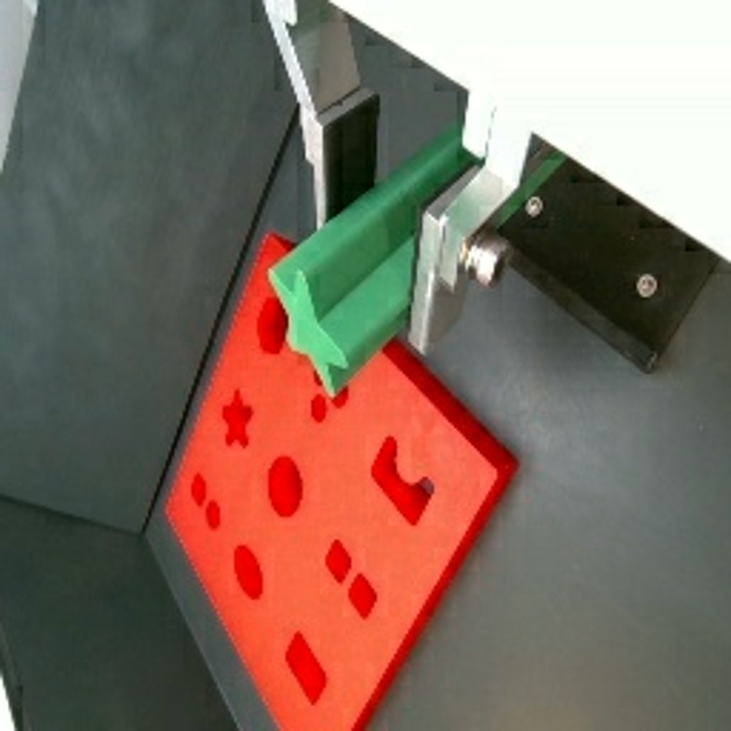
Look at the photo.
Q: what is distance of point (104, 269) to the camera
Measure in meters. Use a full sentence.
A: Point (104, 269) has a depth from the camera of 0.428m.
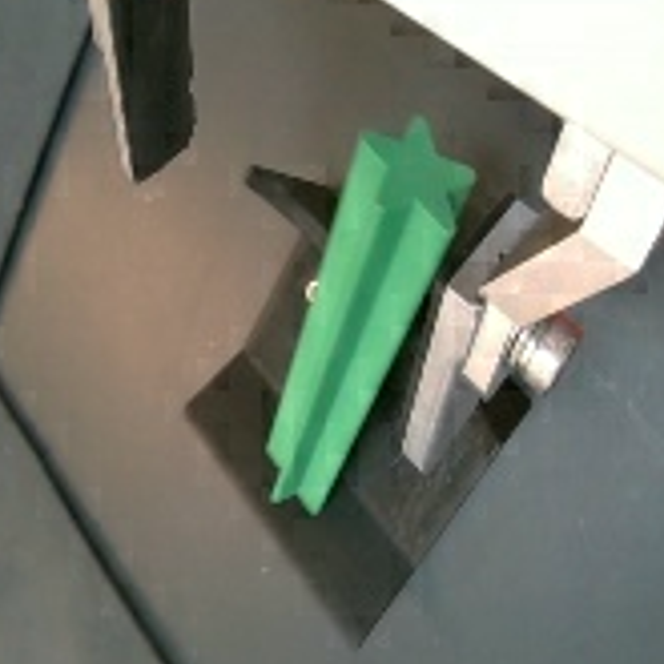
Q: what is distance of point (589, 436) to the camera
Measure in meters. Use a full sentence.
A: Point (589, 436) has a depth from the camera of 0.270m.
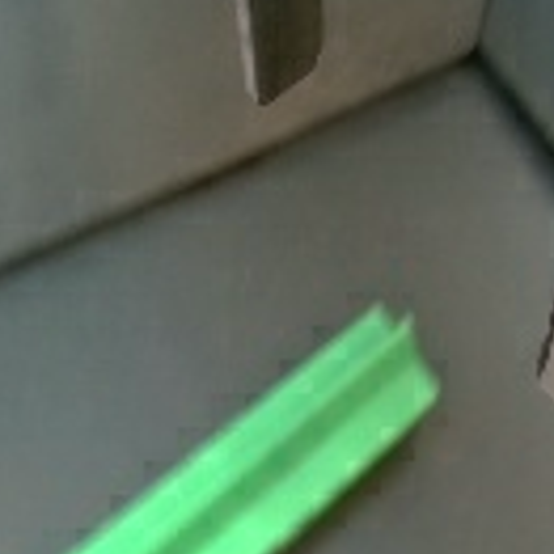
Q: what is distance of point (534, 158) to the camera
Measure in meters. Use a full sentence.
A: Point (534, 158) has a depth from the camera of 0.294m.
